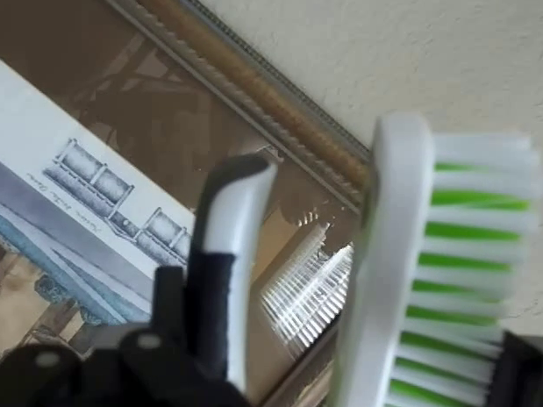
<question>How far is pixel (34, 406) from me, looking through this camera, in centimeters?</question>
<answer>9.7 centimeters.</answer>
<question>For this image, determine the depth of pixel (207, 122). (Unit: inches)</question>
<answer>16.5 inches.</answer>
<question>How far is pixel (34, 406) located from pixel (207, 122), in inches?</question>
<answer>13.2 inches.</answer>
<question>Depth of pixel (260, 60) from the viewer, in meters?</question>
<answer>0.424 meters.</answer>
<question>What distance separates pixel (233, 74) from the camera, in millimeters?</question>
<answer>418 millimeters.</answer>
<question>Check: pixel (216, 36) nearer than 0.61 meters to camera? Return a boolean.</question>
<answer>True</answer>
